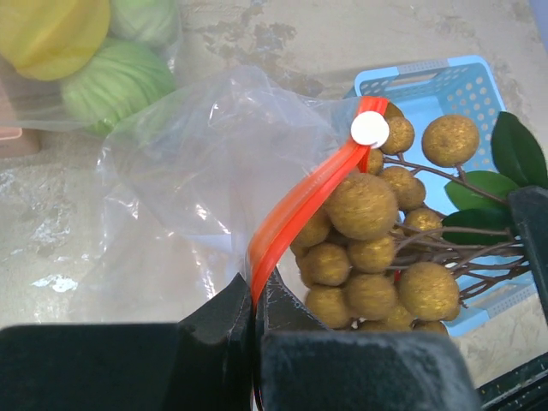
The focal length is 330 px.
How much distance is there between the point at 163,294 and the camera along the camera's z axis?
1.089ft

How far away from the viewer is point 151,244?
13.20 inches

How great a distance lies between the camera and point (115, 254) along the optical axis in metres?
0.33

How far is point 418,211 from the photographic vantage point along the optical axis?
175 millimetres

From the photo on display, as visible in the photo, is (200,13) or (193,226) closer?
(193,226)

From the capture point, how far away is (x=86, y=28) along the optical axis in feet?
0.84

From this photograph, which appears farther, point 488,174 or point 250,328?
point 488,174

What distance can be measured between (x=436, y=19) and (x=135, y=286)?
1.928 feet

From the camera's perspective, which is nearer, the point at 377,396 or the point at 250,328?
the point at 377,396

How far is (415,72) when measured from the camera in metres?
0.38

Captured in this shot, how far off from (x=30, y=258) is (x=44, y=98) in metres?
0.15

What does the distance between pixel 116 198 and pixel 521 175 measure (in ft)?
1.08

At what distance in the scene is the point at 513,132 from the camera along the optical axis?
0.15 meters

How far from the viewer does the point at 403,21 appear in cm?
50.8

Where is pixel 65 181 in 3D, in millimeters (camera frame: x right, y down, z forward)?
(-210, -26, 325)

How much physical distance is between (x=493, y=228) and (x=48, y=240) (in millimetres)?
358

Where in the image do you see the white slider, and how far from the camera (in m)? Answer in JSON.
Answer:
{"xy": [370, 129], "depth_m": 0.120}

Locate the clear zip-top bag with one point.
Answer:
(197, 163)

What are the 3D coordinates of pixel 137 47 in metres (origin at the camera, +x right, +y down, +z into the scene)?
(-0.128, -0.146, 0.298)
